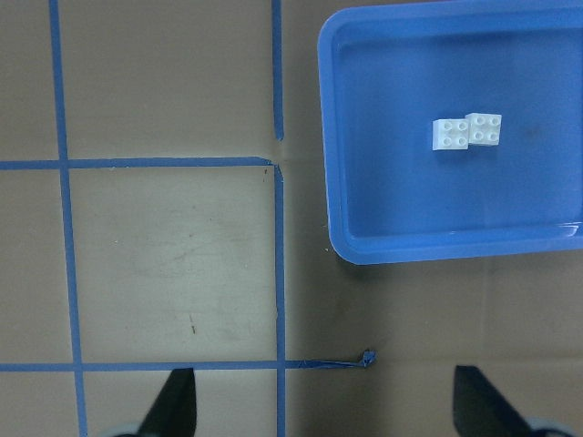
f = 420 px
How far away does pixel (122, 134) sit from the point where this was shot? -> Around 18.6 inches.
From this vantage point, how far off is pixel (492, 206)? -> Around 19.0 inches.
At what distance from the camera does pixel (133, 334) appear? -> Around 19.6 inches.
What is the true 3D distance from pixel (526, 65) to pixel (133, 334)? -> Around 21.4 inches.
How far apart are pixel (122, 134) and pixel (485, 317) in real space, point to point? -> Around 18.5 inches.
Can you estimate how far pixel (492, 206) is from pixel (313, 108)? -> Around 9.1 inches.
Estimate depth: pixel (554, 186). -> Around 18.9 inches.
